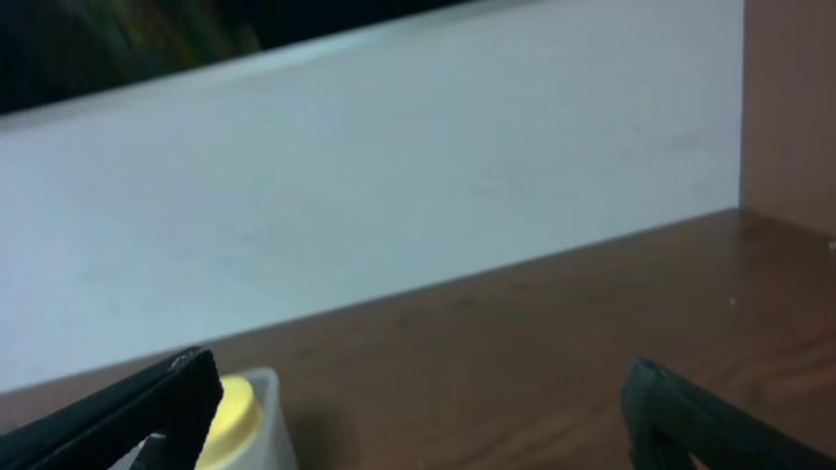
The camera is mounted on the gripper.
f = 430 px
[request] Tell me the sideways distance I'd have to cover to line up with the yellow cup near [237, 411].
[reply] It comes to 12.5 cm to the left.
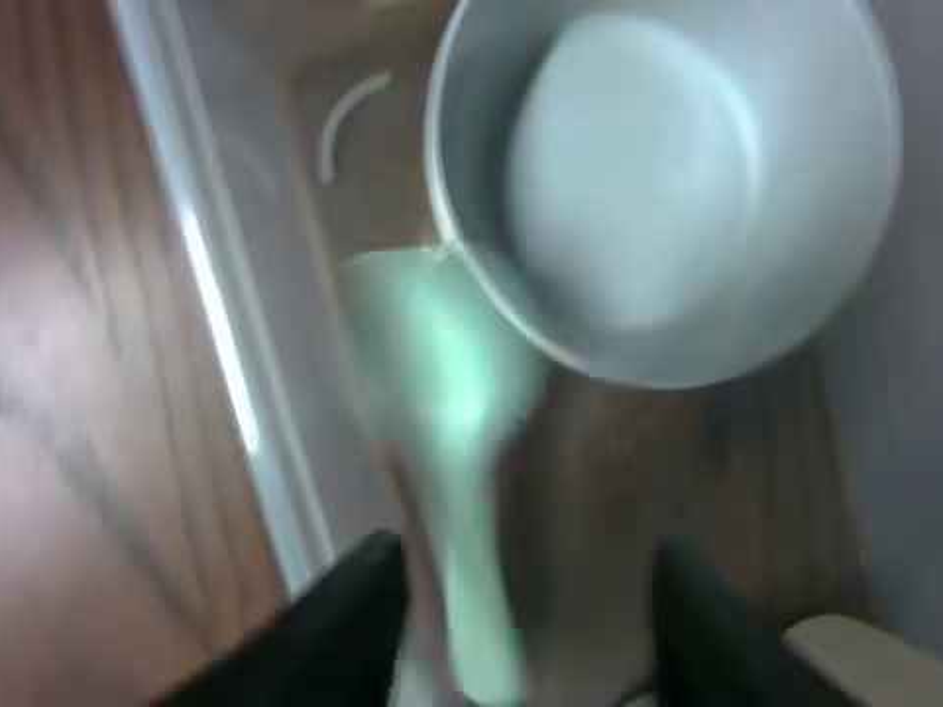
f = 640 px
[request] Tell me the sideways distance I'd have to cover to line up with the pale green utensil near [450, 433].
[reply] It comes to 2.4 cm to the left.
